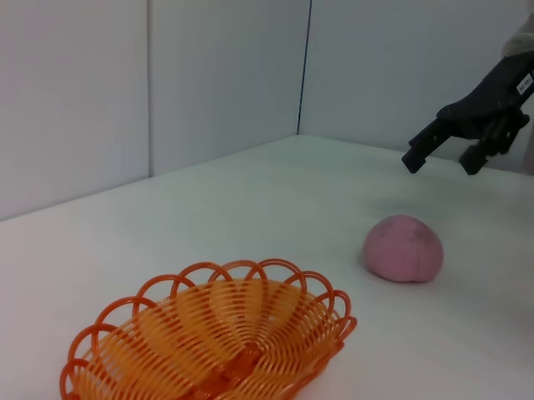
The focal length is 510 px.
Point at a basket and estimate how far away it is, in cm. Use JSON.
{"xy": [253, 337], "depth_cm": 31.9}
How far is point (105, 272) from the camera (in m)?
0.41
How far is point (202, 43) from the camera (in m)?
0.65
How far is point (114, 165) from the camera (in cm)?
58.3
